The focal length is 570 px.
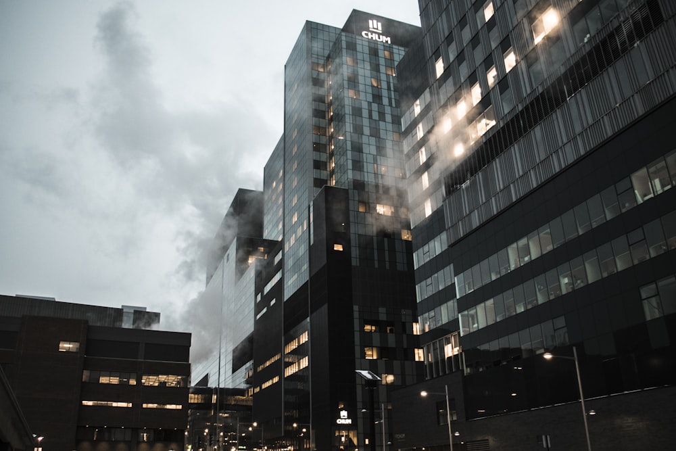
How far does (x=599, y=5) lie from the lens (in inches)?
1711

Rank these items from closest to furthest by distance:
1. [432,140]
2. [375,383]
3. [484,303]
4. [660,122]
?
[660,122]
[375,383]
[484,303]
[432,140]

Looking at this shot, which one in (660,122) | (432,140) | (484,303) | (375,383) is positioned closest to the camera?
(660,122)

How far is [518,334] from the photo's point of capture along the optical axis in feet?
160

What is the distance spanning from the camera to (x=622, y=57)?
40.5 metres

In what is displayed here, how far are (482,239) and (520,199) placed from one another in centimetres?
692

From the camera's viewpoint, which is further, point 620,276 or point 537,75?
point 537,75

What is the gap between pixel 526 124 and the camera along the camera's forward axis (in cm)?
5022

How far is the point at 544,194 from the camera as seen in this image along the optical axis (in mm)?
47219

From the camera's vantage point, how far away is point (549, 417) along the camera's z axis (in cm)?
4416

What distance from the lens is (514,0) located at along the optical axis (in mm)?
53875

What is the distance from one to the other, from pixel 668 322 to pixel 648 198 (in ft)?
26.7

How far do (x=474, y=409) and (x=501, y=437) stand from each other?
491 centimetres

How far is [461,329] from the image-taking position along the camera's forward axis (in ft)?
191

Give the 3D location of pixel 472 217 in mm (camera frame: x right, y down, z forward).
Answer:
(13661, -822, 57281)

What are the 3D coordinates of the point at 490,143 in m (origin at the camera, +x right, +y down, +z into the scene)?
(14.91, -8.00, 55.31)

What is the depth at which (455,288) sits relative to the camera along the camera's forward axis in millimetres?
64562

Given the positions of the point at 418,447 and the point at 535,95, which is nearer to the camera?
the point at 535,95

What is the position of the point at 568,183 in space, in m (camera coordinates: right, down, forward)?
(18.18, -3.31, 44.66)

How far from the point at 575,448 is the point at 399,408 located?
30203 mm

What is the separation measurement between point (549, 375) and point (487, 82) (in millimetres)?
29380

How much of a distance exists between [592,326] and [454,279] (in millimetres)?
23677
